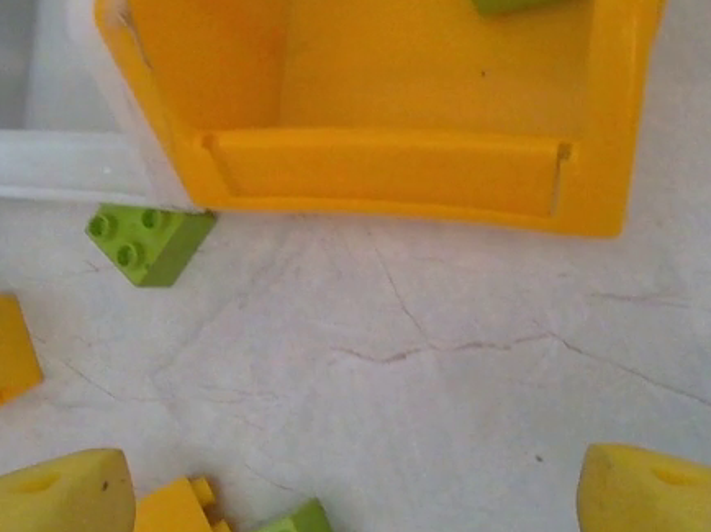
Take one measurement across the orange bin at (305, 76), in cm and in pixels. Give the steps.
True size: about 12.1 cm
Edge pixels: (96, 2), (650, 40)
Size in the image = sqrt((650 - 96)^2 + (40 - 2)^2) = 555 px
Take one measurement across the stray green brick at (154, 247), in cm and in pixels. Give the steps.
True size: about 3.4 cm
Edge pixels: (96, 242), (196, 251)
Size in the image = sqrt((196 - 96)^2 + (251 - 242)^2) = 100 px
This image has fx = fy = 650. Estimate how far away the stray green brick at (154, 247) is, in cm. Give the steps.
Depth = focal length * true size / size in the image = 650 * 3.4 / 100 = 22.1 cm
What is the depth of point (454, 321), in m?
0.195
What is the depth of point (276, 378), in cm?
21.7
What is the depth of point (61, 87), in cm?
26.0
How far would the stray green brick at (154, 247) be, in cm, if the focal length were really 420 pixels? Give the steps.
Depth = focal length * true size / size in the image = 420 * 3.4 / 100 = 14.3 cm
